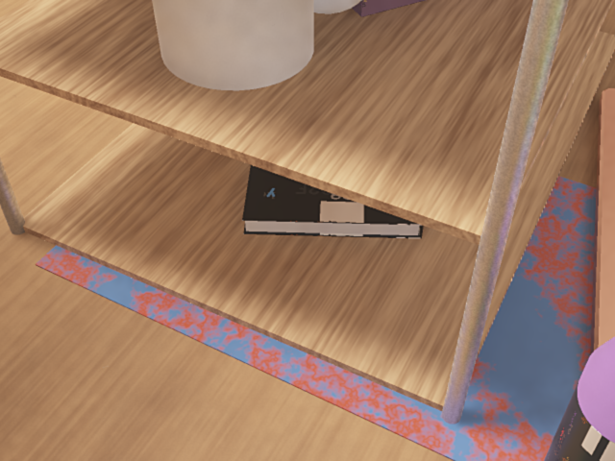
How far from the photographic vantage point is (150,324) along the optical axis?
0.461 meters

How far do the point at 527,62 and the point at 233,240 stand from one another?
28.8 cm

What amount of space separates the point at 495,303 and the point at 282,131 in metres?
0.185

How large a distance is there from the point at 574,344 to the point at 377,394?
125 mm

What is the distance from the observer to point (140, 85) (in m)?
0.394

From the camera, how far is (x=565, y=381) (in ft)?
1.396

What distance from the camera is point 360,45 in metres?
0.421

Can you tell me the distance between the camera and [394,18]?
0.442m

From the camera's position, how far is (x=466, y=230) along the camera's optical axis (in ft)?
1.039

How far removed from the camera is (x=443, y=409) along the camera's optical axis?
406mm

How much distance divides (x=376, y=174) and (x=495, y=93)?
9.2 cm

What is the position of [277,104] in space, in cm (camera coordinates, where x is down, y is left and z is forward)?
(-6.4, 1.5, 38.2)

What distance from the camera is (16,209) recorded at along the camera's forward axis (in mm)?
502

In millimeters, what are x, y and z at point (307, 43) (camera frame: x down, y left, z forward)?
(-99, 0, 398)

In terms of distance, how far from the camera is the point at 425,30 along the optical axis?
0.432 meters

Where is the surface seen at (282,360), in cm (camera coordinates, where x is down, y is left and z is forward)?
(7.6, 1.5, 43.9)

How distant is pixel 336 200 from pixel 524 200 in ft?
0.444
